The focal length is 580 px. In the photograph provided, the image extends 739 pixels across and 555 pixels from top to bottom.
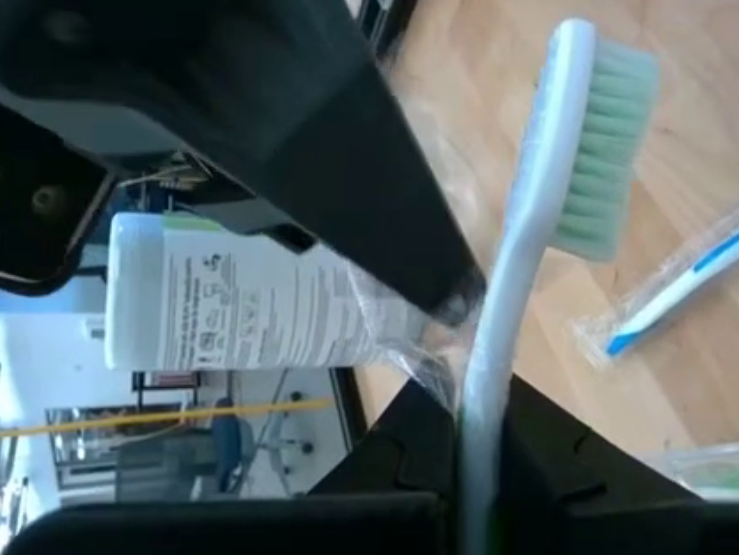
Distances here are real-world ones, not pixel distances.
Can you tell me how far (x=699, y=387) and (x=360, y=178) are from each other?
186 mm

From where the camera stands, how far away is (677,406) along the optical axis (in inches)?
8.71

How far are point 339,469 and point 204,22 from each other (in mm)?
77

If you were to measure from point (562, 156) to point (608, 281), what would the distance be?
199 millimetres

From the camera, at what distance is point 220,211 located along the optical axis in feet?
0.471

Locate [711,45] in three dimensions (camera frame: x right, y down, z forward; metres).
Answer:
(0.132, -0.090, 0.211)

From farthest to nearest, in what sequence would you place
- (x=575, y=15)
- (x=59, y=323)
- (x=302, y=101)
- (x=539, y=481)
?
(x=59, y=323) > (x=575, y=15) > (x=302, y=101) > (x=539, y=481)

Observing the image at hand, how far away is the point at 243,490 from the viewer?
12.229ft

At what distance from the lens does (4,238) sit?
0.468 ft

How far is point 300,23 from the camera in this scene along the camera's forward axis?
9.2 cm

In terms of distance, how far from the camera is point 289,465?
379.5 cm

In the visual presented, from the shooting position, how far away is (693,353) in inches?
8.47

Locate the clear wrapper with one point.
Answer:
(422, 360)

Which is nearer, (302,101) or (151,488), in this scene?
(302,101)

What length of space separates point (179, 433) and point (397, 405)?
3935 millimetres

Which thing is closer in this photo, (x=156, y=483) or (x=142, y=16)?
(x=142, y=16)

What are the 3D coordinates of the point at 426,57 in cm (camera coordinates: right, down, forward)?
(4.4, -16.9, 43.8)

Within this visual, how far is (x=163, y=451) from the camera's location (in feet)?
11.856
